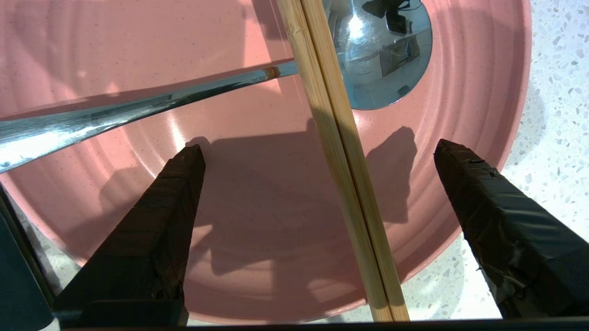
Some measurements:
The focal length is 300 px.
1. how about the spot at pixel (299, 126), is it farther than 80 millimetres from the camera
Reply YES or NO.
YES
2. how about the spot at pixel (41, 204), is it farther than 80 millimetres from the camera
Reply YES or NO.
YES
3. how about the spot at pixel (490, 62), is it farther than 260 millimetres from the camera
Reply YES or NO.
NO
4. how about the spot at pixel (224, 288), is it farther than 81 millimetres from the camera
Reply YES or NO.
YES
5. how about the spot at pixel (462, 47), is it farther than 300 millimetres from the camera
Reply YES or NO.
NO
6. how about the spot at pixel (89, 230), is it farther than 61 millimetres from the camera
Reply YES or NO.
YES
